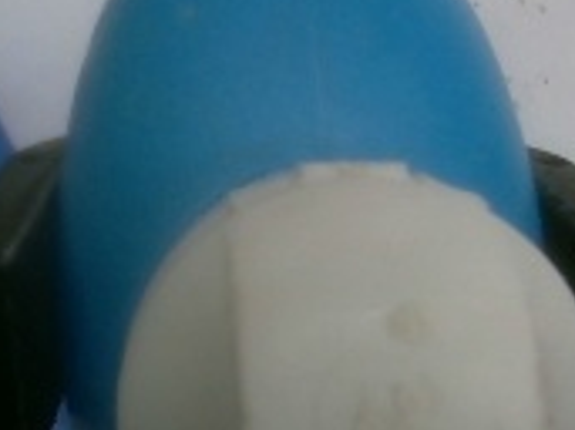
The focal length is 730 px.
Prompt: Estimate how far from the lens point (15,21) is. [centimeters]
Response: 40.4 centimeters.

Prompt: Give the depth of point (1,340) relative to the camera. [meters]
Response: 0.071 meters.

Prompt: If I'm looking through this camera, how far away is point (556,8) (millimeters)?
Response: 426 millimeters.

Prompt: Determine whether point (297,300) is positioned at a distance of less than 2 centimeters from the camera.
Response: Nope.

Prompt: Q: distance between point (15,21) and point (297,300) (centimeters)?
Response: 40.1 centimeters.

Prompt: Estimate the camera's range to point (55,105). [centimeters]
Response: 41.0 centimeters.

